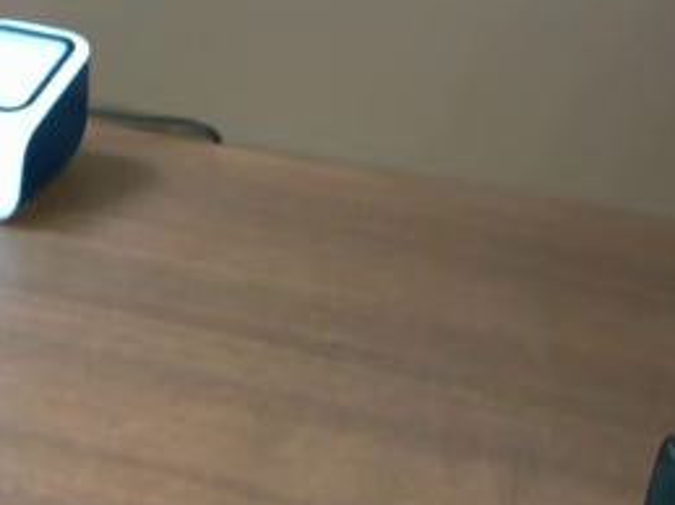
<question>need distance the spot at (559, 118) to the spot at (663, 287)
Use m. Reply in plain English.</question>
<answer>It comes to 0.139 m.</answer>
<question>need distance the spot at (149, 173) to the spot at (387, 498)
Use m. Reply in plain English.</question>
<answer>It comes to 0.305 m.</answer>
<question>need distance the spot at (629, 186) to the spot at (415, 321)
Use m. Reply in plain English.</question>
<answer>It comes to 0.249 m.</answer>
